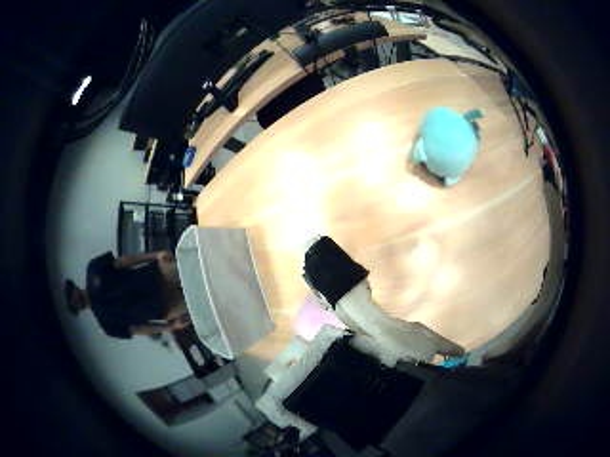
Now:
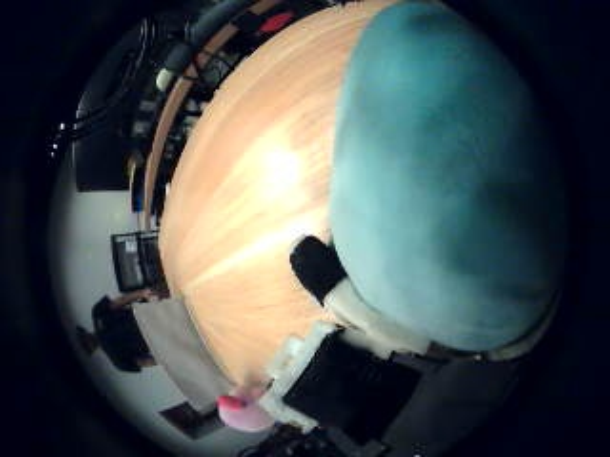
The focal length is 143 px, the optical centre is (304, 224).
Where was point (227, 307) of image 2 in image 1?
[334, 201]
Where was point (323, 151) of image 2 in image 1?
[401, 131]
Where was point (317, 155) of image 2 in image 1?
[399, 132]
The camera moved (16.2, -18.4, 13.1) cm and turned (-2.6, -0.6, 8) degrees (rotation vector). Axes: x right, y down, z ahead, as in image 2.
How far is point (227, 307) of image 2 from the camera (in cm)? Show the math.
Same point in image 1: (334, 201)
Lens distortion: too large to triangulate
Depth by eye: about 16.4 cm
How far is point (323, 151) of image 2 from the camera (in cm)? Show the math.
Same point in image 1: (401, 131)
Lens distortion: too large to triangulate
Depth by eye: about 8.3 cm
